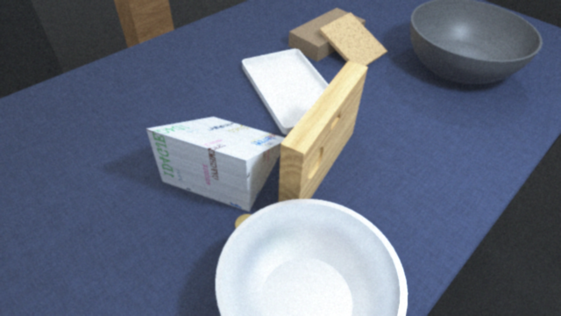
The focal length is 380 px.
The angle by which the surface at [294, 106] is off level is 0 deg.
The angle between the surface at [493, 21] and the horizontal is 71 deg.
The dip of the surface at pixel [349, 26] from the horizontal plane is 23 deg.
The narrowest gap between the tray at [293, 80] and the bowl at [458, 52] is 5 inches.
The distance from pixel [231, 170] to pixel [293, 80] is 10 inches.
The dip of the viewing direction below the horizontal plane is 47 deg.
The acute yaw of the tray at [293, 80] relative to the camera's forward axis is 25 deg.
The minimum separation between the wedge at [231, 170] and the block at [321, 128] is 1 inch.
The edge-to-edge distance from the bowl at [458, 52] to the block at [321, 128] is 6 inches.
